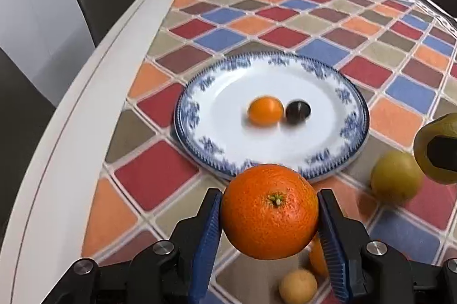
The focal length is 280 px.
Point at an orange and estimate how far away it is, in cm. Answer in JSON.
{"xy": [268, 209], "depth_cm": 9.6}
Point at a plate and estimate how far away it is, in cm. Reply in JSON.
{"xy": [213, 129], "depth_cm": 29.4}
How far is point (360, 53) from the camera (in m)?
0.429
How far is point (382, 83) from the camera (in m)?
0.372
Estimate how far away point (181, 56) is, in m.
0.409
